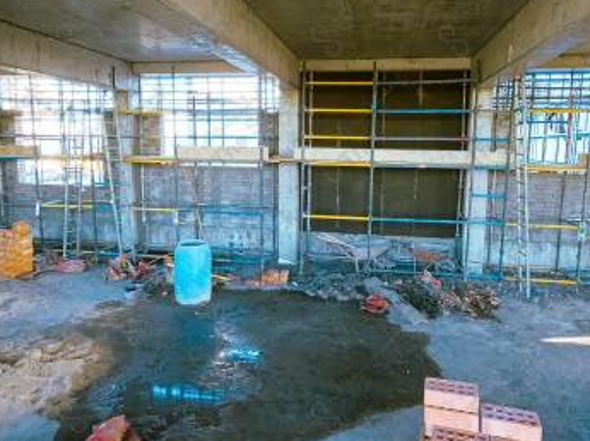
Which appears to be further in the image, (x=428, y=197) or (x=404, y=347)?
(x=428, y=197)

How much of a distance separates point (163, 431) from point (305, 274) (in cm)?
476

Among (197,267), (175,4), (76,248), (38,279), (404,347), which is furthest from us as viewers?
(76,248)

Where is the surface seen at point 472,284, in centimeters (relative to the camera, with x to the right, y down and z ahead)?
(316, 112, 793)

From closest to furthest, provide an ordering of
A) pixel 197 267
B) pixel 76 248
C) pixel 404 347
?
pixel 404 347 < pixel 197 267 < pixel 76 248

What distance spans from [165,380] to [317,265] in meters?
4.66

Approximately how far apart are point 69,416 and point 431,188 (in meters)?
7.08

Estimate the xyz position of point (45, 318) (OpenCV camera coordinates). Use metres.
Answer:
(-3.52, 1.37, 6.61)

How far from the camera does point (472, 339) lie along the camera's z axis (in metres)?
5.90

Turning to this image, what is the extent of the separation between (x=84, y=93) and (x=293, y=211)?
5.35 meters

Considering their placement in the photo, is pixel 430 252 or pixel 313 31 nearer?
pixel 313 31

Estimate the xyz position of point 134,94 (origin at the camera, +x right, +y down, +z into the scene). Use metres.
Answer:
(-3.44, -2.73, 9.75)

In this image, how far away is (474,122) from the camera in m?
7.95

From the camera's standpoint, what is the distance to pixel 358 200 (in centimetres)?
925

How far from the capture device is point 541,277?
27.1 feet

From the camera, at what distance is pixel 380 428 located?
4137 millimetres

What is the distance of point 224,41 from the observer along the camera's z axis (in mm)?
4902

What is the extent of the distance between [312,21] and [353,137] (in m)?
2.95

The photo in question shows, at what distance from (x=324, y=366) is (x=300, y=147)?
430 centimetres

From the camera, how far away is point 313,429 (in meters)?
4.12

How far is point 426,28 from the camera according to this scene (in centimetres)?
622

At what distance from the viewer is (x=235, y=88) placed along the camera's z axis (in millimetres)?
9501

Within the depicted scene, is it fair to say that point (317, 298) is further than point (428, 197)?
No
